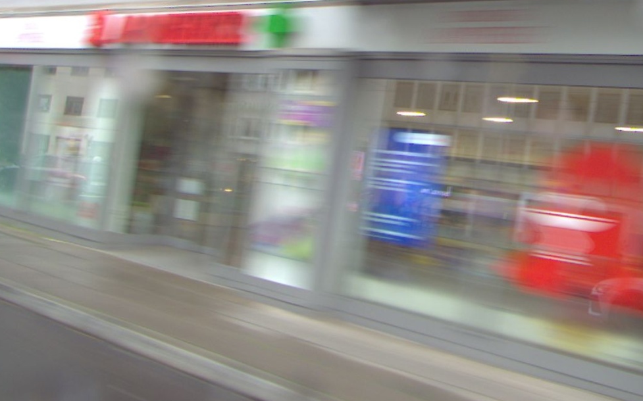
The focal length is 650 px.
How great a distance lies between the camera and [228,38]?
8563mm

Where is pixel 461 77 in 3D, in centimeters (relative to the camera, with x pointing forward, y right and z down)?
(635, 140, -119)

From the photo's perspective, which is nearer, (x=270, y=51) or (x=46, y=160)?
(x=270, y=51)

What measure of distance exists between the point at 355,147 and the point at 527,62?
2142 millimetres

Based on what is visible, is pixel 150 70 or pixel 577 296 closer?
pixel 577 296

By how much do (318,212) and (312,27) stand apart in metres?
2.16

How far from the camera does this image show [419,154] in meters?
6.96

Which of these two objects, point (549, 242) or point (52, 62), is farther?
point (52, 62)

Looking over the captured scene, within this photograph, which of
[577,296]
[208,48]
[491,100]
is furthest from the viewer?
[491,100]

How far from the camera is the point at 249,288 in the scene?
7621 mm

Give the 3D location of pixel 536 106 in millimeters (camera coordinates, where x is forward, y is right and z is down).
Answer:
(9288, 3185, -1360)

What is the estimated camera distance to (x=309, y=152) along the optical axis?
749cm

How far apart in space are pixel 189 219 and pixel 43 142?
10.9ft

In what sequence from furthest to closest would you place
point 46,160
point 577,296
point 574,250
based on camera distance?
point 46,160
point 577,296
point 574,250

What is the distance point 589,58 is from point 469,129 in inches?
300

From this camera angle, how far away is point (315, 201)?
7.07 metres

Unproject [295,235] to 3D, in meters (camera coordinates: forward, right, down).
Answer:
(7.45, -0.27, 0.37)

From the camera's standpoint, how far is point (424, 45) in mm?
6646

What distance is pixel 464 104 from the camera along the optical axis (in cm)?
1026

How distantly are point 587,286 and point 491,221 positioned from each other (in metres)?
1.50

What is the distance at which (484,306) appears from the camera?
601 cm

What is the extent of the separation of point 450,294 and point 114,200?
563 cm

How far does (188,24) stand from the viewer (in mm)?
8994
